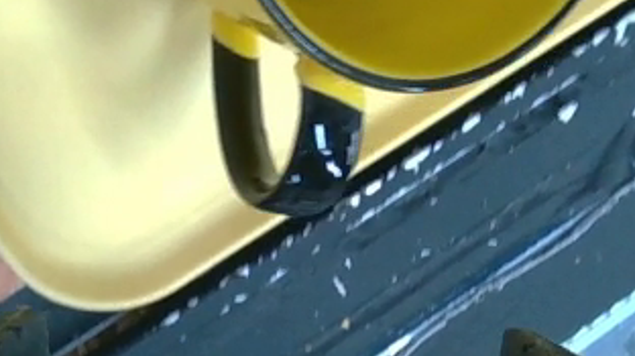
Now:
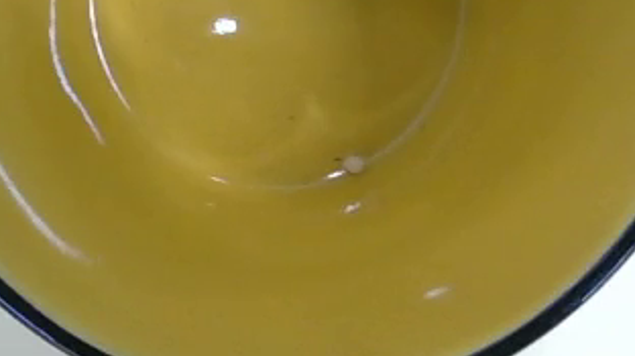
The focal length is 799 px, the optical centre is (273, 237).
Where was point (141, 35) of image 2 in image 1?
out of view
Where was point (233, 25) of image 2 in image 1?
out of view
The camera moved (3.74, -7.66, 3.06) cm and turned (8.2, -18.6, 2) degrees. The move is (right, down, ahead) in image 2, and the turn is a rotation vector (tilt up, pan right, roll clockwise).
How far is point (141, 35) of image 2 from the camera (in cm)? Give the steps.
Match in image 1: out of view, so can't triangulate
Depth by eye ≈ 13.9 cm
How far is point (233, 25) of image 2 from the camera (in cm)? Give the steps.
Match in image 1: out of view, so can't triangulate
Depth by eye ≈ 14.2 cm
